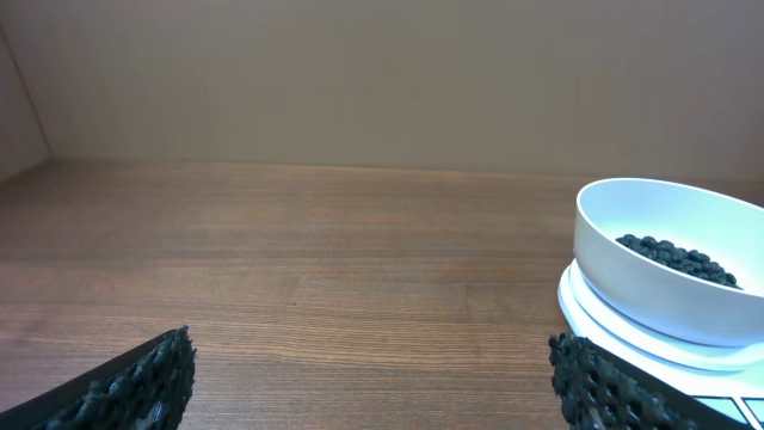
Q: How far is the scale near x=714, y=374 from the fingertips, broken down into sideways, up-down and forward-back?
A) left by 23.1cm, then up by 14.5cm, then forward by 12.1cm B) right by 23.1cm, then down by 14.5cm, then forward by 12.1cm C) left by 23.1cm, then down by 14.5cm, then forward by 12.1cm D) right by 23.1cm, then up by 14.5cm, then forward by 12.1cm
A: B) right by 23.1cm, then down by 14.5cm, then forward by 12.1cm
